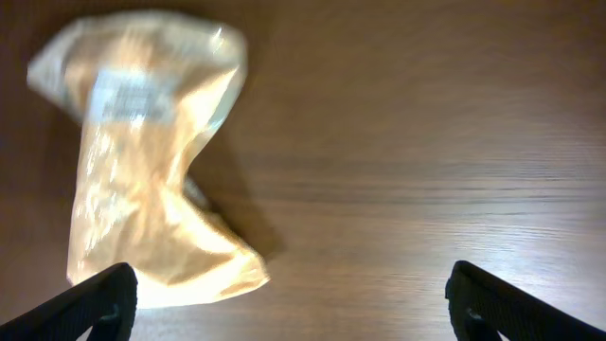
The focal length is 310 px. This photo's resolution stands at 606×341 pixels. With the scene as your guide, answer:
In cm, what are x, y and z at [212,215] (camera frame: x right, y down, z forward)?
(-6.9, 3.3, 23.1)

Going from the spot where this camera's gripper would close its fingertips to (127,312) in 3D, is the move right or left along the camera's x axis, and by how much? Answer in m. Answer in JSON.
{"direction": "left", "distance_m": 0.051}

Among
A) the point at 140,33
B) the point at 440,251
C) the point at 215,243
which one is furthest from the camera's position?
the point at 440,251

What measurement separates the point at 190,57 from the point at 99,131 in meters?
0.07

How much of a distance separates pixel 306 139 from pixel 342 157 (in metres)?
0.03

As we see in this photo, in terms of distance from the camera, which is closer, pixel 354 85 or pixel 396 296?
pixel 354 85

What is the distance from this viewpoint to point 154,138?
193 millimetres

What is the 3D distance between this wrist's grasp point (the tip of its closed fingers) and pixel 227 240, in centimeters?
13.7

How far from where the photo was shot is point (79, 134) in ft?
0.73

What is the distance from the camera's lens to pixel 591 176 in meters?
0.23

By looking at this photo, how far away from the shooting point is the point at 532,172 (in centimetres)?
22.7

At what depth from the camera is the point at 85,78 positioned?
0.606ft

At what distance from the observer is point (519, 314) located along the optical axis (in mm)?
66

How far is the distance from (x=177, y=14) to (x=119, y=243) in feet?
0.51

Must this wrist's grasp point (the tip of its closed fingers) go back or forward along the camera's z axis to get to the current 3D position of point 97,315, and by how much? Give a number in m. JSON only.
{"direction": "back", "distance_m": 0.018}

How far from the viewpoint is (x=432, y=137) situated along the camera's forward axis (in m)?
0.22

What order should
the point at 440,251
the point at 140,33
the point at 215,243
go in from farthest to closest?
the point at 440,251 → the point at 215,243 → the point at 140,33

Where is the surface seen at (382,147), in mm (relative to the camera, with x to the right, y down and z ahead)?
(56, -17, 222)

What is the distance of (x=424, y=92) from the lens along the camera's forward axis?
211 mm

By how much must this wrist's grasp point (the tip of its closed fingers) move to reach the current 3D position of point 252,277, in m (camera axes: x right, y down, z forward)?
(-0.038, 0.047, 0.138)

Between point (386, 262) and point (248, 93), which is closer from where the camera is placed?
point (248, 93)

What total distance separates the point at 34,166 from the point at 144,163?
10.7cm

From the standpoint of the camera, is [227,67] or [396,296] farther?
[396,296]

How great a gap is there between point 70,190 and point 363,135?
0.23 metres

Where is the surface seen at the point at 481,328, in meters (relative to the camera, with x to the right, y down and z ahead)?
(0.048, 0.042, 0.082)

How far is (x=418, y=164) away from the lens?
22.6cm

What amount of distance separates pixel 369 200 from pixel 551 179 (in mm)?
137
